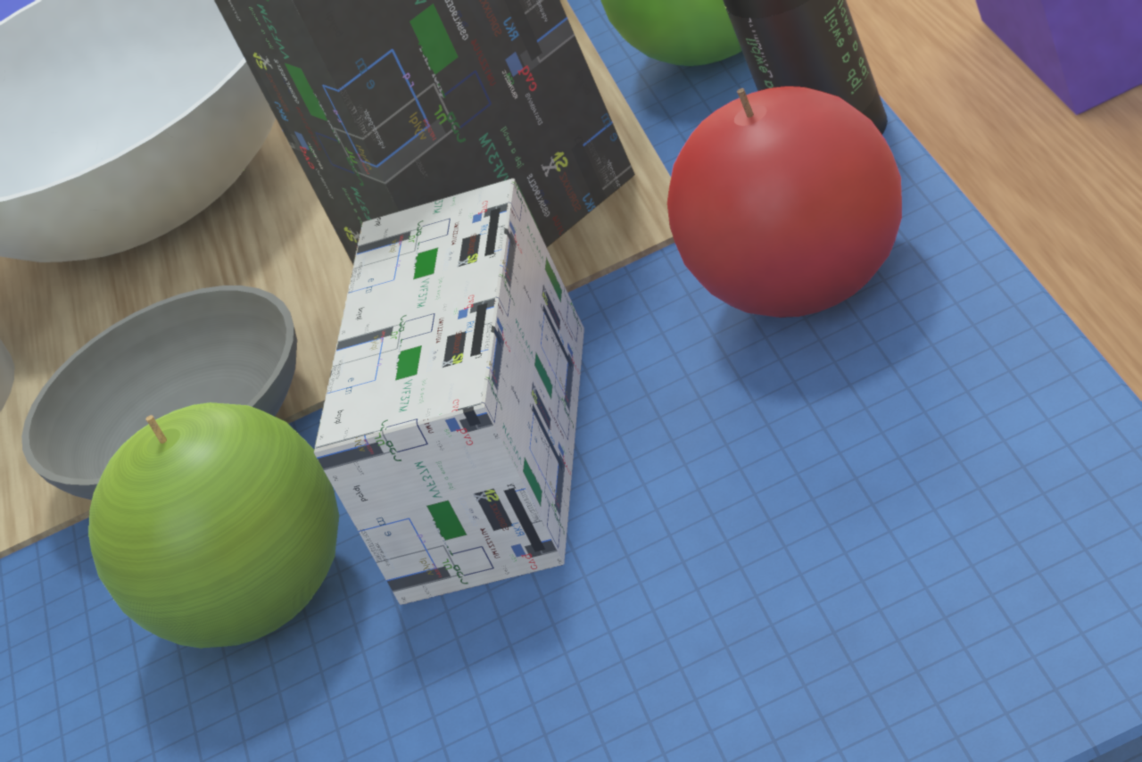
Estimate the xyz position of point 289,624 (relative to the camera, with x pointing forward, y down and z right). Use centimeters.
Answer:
(84.9, 8.2, -9.5)

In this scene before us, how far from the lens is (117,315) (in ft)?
3.44

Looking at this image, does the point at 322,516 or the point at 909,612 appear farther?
the point at 322,516

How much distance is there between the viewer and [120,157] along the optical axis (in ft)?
3.31

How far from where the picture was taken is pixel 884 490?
79.0 cm

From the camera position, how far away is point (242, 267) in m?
1.04

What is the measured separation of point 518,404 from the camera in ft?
2.68

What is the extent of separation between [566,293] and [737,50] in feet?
0.53

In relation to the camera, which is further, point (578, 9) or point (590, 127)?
point (578, 9)

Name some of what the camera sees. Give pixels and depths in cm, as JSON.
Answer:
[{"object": "bowl", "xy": [108, 103], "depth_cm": 116.9}]

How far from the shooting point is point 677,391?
0.87m

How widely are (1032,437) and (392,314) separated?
214mm

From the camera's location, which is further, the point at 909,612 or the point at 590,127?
the point at 590,127

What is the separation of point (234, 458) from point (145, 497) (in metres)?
0.03

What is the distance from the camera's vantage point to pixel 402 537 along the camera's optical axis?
2.675 ft

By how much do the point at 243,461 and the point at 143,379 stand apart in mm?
184

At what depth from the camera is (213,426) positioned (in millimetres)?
821

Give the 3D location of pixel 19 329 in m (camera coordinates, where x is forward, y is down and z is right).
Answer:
(1.071, -0.022, -0.234)
